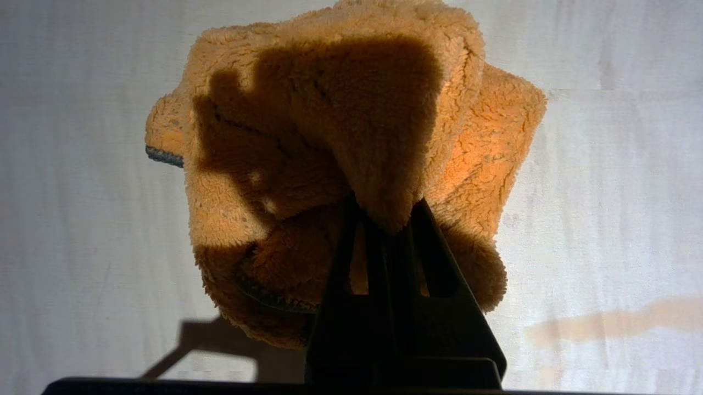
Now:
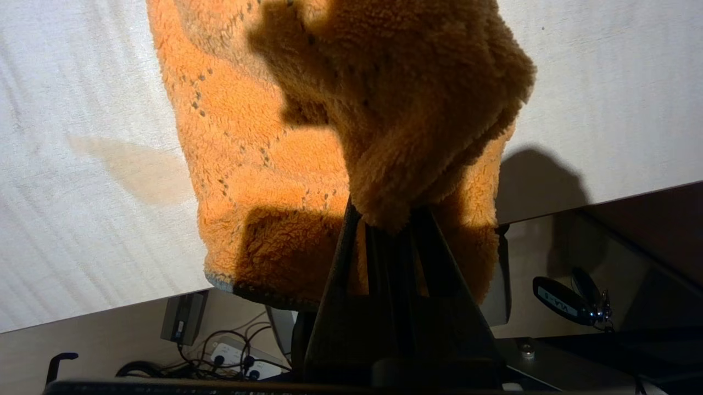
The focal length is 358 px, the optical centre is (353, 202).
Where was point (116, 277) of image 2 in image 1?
out of view
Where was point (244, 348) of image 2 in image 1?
out of view
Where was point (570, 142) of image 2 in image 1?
out of view
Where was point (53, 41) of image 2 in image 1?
out of view
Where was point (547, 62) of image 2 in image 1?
out of view
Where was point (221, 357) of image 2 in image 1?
out of view
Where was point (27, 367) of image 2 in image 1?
out of view
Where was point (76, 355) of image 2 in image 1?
out of view
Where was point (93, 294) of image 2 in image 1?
out of view
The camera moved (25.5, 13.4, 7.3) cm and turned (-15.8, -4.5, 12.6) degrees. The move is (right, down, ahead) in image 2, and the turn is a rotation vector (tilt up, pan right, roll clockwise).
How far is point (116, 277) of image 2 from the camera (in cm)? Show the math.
In image 1: out of view, so can't triangulate
Estimated depth: about 17.4 cm
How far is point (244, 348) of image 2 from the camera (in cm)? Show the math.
In image 1: out of view, so can't triangulate
Estimated depth: about 97.3 cm
